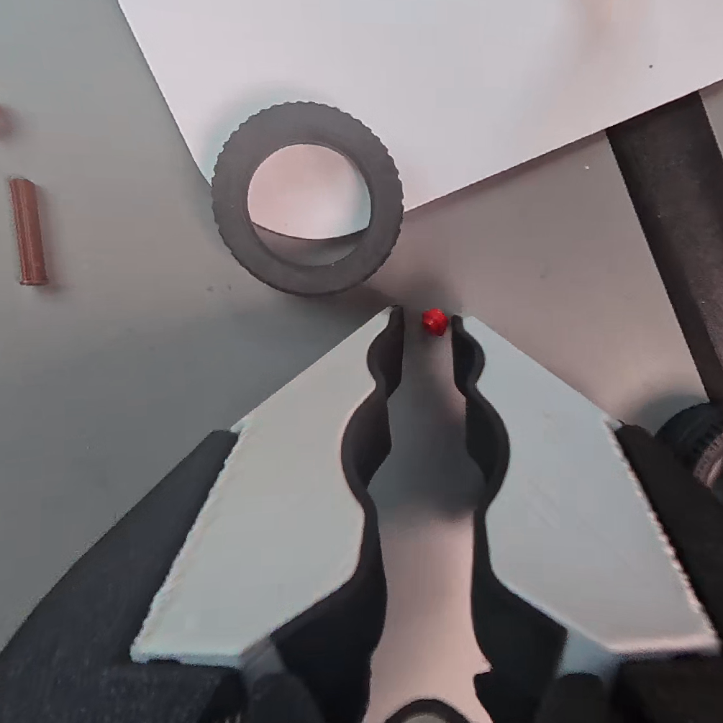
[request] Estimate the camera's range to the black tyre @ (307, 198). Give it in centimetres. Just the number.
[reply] 14.7
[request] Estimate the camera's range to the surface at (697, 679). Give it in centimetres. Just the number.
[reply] 5.6
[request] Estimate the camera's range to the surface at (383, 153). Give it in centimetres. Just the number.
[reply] 13.4
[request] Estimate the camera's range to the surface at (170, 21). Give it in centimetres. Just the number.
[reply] 14.2
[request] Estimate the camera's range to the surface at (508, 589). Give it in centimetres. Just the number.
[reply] 6.8
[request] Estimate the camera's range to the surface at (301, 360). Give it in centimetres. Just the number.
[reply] 15.5
